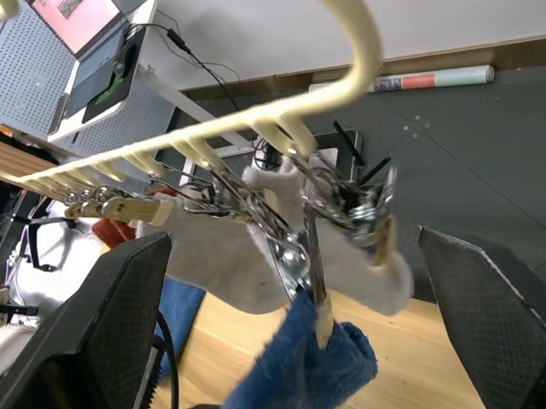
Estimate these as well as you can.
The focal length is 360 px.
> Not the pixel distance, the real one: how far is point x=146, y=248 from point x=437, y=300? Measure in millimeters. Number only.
79
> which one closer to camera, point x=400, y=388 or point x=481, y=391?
point x=481, y=391
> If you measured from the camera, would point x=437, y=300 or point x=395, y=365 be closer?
point x=437, y=300
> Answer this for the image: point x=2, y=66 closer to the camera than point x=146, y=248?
nope
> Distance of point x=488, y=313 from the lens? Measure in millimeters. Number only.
73
